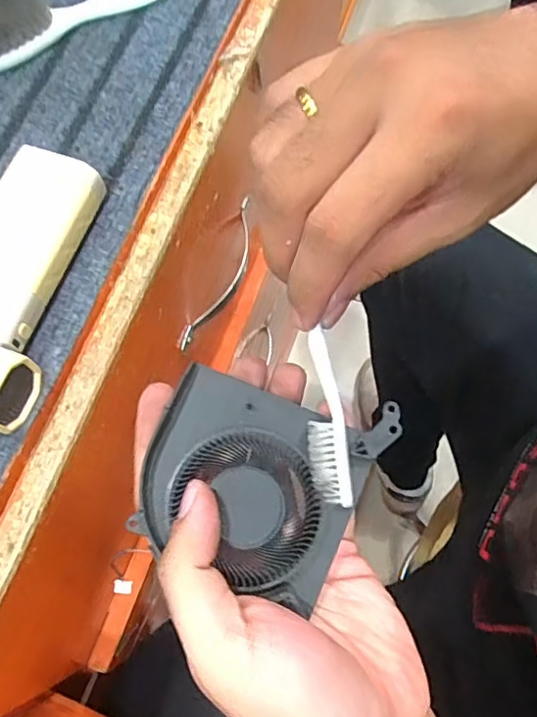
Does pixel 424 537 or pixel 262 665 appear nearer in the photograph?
pixel 262 665

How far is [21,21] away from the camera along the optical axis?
32.9 cm

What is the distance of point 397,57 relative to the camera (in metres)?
0.18

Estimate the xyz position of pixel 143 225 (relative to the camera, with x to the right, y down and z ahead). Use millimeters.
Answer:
(-69, -73, 308)

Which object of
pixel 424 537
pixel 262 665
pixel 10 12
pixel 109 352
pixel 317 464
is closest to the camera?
pixel 262 665

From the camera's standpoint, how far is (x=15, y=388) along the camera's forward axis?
0.25 metres

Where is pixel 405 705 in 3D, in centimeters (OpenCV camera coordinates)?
(4.9, 12.4, 19.1)

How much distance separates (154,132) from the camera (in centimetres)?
32.2

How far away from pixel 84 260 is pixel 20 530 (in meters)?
0.14

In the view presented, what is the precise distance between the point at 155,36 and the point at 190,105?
0.177ft

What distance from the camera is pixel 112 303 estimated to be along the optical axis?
0.29 m

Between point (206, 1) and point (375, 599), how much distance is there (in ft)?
1.16

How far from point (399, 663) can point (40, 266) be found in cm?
23.6

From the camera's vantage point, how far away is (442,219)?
206 mm

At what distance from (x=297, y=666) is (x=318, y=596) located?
44 mm

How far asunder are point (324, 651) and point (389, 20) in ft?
5.12

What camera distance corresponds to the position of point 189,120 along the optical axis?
331 mm

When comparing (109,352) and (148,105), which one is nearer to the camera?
(109,352)

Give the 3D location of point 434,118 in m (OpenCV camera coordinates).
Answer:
(0.049, -0.071, 0.172)

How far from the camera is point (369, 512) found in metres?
0.99

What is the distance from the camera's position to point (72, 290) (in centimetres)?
28.9

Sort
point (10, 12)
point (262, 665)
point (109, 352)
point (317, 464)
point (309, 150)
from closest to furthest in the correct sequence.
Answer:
point (262, 665), point (309, 150), point (317, 464), point (109, 352), point (10, 12)
